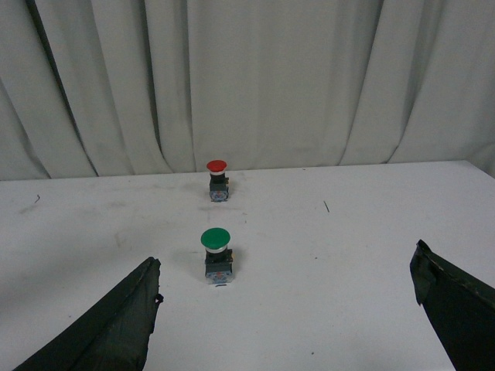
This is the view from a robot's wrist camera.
Query: What's the lateral misalignment of the green button at pixel column 215, row 239 relative to the jaws in m? Round it. Tell me briefly.
Result: I'd say 0.05 m to the left.
Query: how far in front of the tool tip is the green button at pixel column 215, row 239, along the approach
Give it in m. Round it. Tell me briefly.
Result: Around 0.23 m to go.
